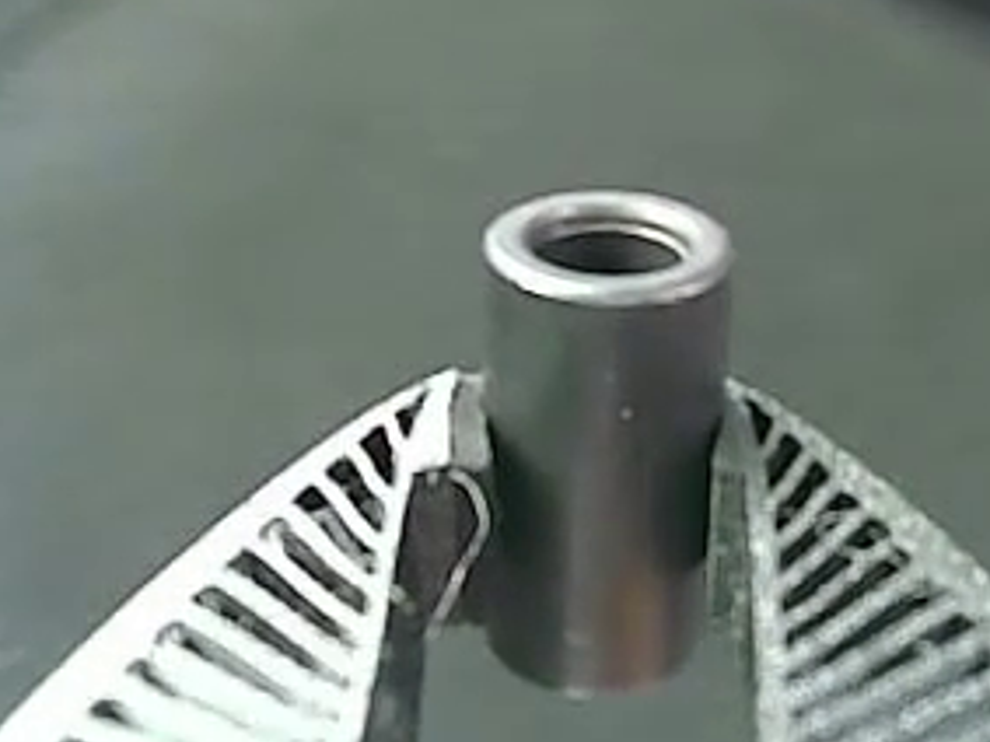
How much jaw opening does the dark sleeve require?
0.018 m.
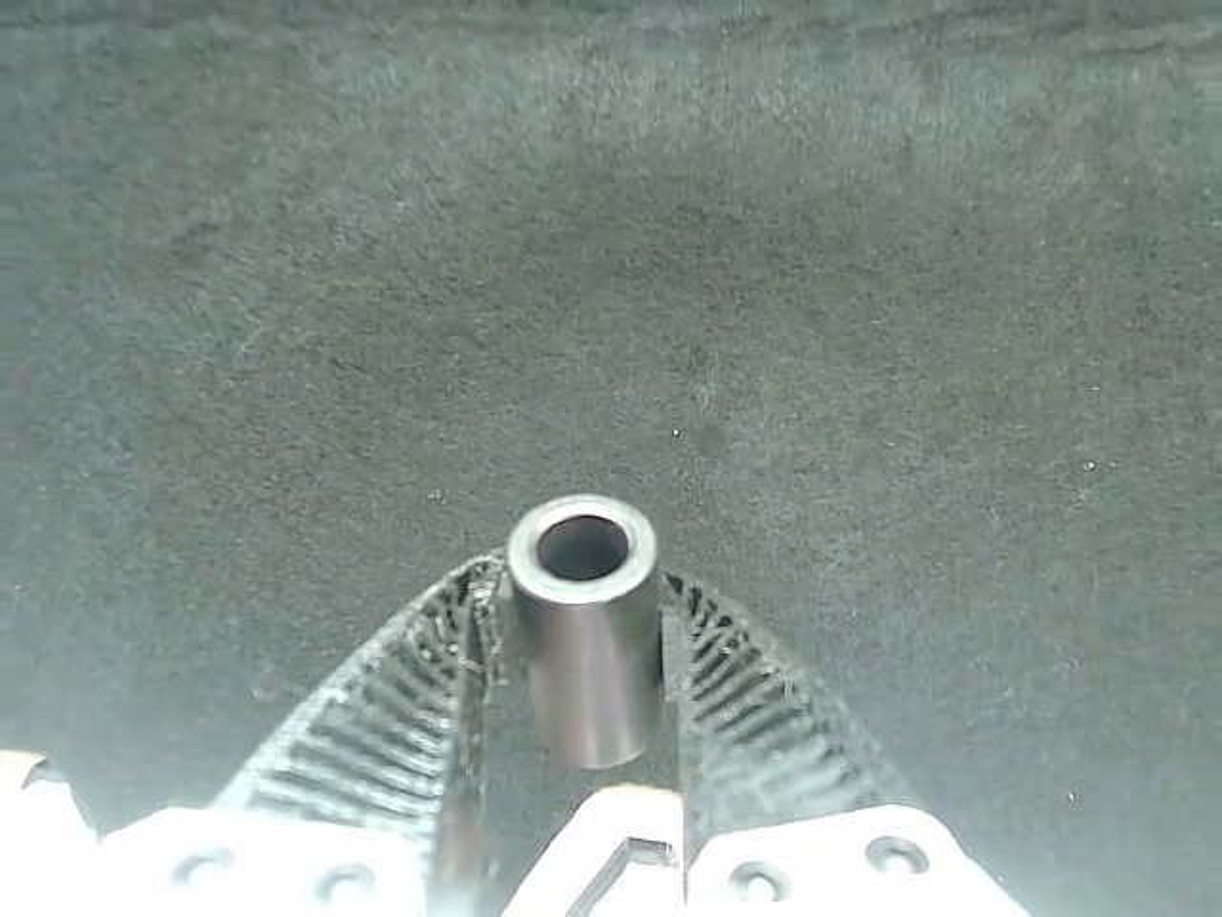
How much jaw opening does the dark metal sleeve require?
0.019 m.
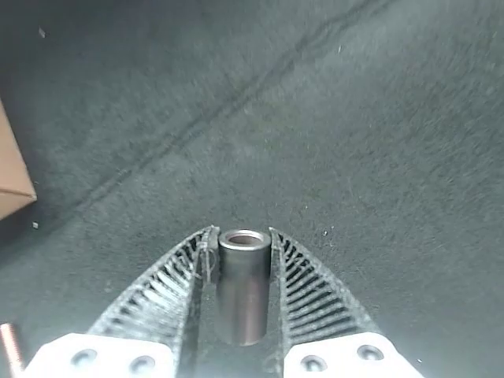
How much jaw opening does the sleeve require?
0.018 m.
